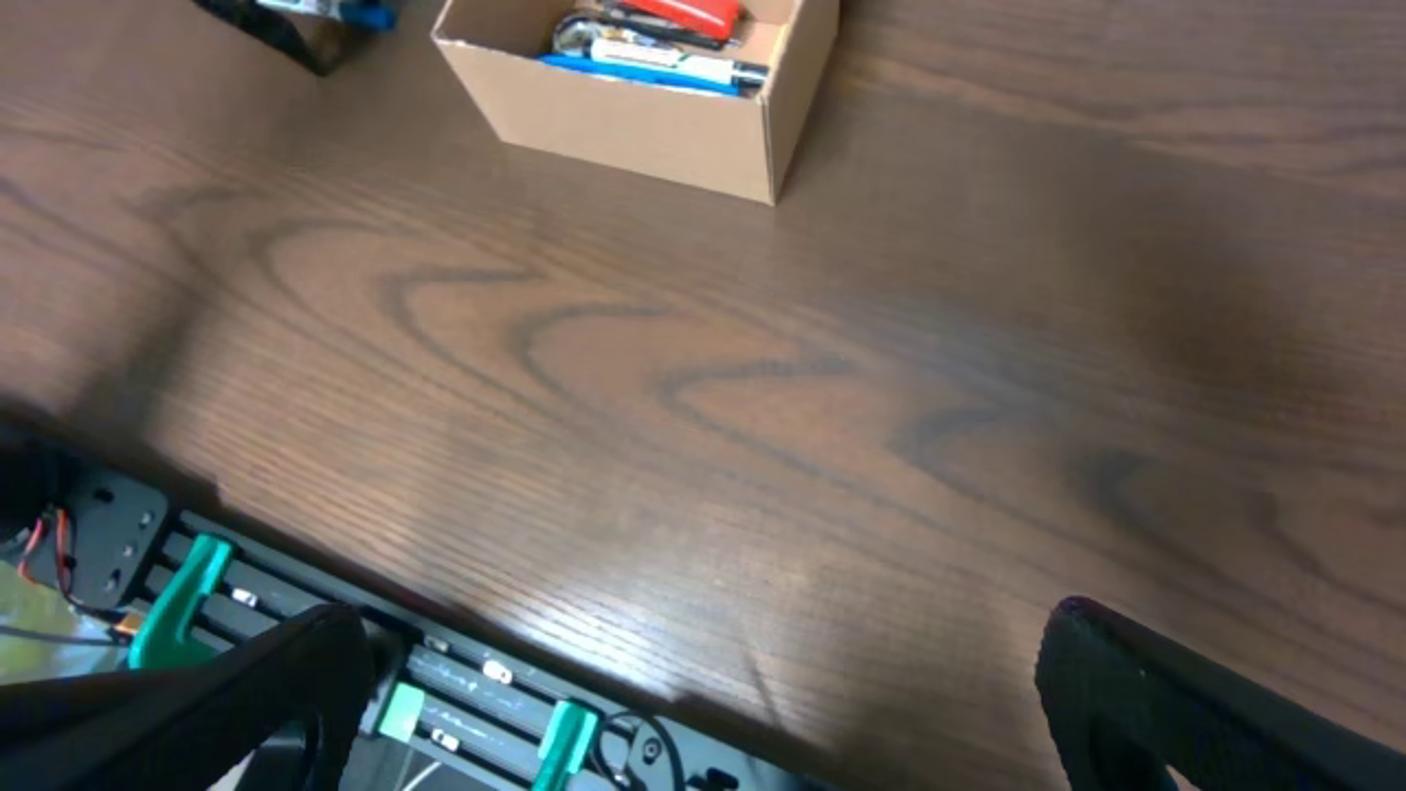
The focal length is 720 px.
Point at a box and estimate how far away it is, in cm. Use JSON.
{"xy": [706, 141], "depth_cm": 38.9}
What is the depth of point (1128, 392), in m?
0.374
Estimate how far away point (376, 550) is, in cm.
41.0
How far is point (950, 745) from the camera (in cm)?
34.1
